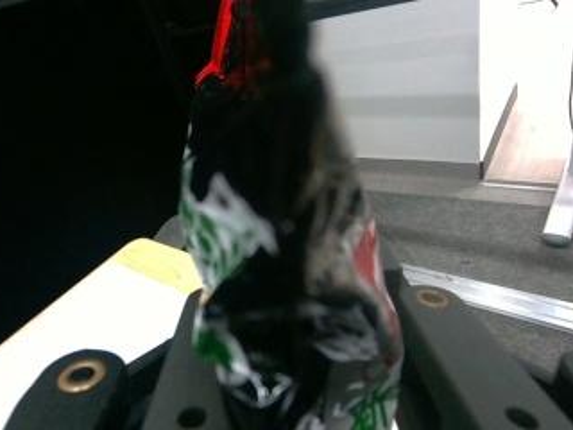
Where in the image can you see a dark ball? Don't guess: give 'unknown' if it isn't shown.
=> unknown
In this picture, how far from the camera is the point at <470, 47>? Reply in plain English.
=> Somewhere near 125.7 cm.
Find the crumpled bag and give the pixel. Don't guess: give 'unknown' if it isn't shown.
=> <282, 260>
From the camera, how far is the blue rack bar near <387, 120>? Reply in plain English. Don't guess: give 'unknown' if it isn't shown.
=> unknown
